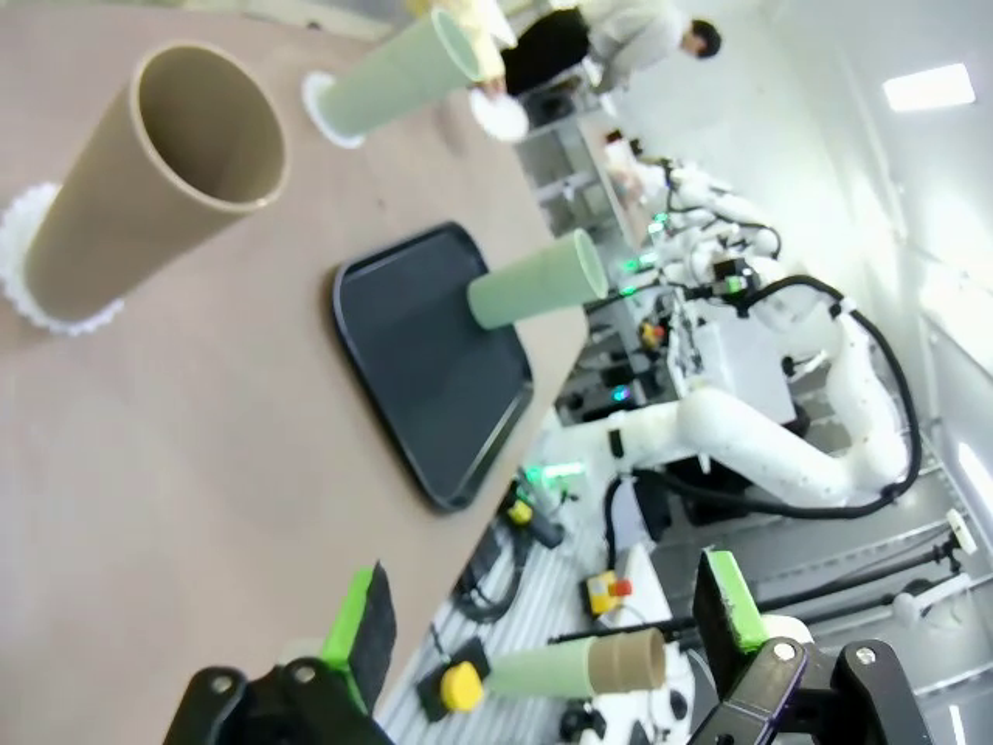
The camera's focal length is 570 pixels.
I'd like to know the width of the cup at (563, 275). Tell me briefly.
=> Width-wise, the cup at (563, 275) comes in at 6.9 cm.
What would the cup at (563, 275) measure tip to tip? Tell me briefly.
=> The maximum extent of the cup at (563, 275) is roughly 17.6 cm.
